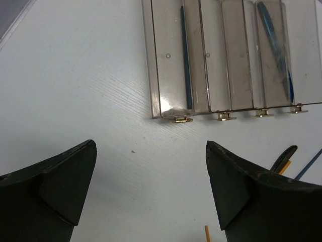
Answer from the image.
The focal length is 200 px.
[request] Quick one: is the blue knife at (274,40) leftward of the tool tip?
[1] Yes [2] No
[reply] [2] No
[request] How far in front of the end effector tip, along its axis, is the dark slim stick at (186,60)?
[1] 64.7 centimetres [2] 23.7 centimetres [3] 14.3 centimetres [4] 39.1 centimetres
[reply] [2] 23.7 centimetres
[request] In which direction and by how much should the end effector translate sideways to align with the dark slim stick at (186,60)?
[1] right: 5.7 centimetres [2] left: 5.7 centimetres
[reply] [1] right: 5.7 centimetres
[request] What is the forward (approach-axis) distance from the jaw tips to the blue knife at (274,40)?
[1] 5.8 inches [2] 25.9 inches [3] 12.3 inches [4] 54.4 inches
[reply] [3] 12.3 inches
